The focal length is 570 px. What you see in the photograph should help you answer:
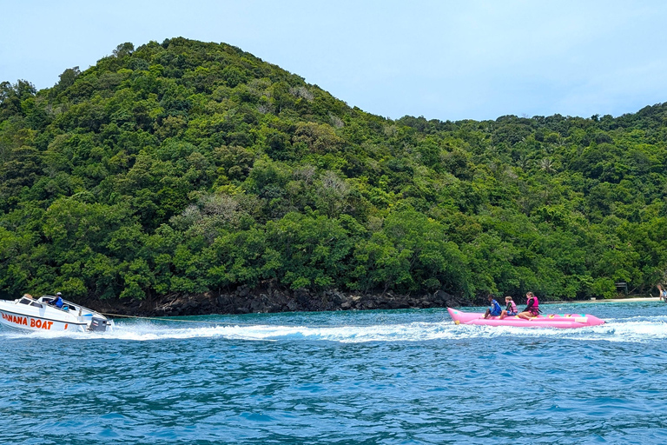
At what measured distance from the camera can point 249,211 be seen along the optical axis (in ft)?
189

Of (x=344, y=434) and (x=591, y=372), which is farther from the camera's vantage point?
(x=591, y=372)

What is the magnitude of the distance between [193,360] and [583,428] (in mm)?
12479

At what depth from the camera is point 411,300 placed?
53.5m

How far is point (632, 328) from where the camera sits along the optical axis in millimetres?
23781

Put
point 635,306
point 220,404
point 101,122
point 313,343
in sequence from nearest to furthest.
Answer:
point 220,404 → point 313,343 → point 635,306 → point 101,122

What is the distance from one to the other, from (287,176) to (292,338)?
38929 mm

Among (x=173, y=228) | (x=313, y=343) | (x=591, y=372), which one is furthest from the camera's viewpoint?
(x=173, y=228)

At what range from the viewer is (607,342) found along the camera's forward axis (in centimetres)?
2023

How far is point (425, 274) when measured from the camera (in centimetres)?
5775

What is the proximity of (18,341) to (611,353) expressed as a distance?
22631 millimetres

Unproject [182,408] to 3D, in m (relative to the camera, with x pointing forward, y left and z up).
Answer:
(11.73, 3.12, -3.86)

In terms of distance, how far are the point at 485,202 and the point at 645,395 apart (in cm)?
6850

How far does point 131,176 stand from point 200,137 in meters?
13.0

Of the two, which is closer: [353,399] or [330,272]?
[353,399]

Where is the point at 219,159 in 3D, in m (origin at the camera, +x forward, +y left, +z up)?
(65.50, 13.20, 7.28)

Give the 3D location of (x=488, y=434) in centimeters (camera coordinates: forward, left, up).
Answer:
(959, -262, -358)

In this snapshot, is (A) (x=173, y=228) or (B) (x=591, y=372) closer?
(B) (x=591, y=372)

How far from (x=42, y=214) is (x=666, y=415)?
55.1 metres

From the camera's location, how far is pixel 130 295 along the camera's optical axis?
4928cm

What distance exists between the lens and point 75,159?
216ft

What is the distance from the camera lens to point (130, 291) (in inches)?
1897

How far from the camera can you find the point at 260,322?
36.8 m
